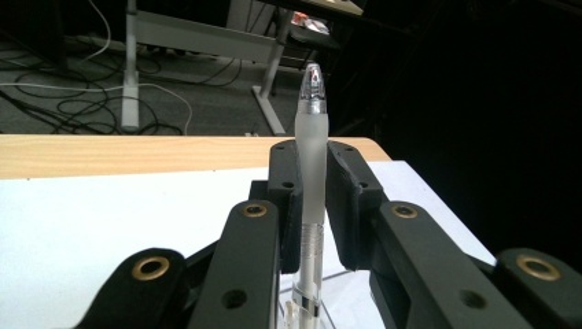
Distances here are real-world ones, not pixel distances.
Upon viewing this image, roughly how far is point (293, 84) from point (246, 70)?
34.0 cm

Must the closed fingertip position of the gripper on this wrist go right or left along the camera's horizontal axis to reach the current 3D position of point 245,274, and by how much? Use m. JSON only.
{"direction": "left", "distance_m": 0.018}

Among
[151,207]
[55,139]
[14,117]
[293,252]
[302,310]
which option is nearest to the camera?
[293,252]

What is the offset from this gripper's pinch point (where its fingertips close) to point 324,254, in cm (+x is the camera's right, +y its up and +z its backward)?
(3.1, -10.2, -25.1)

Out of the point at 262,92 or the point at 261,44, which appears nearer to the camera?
the point at 261,44

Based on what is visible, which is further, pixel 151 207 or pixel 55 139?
pixel 55 139

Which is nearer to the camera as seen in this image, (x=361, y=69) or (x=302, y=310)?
(x=302, y=310)

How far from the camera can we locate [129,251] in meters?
0.289

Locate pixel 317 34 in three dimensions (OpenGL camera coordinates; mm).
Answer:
(166, 812, -1856)

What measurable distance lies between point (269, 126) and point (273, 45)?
0.433 metres

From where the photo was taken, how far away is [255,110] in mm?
1719

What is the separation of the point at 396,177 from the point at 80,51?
1.780 m

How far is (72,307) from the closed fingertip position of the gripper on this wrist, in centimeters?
25.3

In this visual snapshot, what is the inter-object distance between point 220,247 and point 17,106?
155.7cm

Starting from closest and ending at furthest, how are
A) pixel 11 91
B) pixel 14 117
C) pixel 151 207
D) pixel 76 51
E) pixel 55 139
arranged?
pixel 151 207, pixel 55 139, pixel 14 117, pixel 11 91, pixel 76 51

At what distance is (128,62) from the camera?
1.407 meters

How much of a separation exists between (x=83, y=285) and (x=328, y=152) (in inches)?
10.54

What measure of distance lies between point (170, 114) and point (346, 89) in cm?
84.1

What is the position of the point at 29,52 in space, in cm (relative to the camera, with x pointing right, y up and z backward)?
(-125.3, 53.8, -141.7)

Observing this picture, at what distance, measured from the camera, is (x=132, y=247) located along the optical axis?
0.293 m

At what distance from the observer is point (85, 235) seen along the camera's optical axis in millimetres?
287

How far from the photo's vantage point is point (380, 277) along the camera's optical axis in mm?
78

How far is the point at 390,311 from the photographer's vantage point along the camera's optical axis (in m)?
0.070

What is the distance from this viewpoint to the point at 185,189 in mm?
367

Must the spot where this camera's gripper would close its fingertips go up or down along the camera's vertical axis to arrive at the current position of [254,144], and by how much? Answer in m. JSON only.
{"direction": "up", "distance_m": 0.042}

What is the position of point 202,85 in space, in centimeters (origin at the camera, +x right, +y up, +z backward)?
(-51.4, 46.0, -172.5)

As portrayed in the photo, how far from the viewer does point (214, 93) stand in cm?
170.4
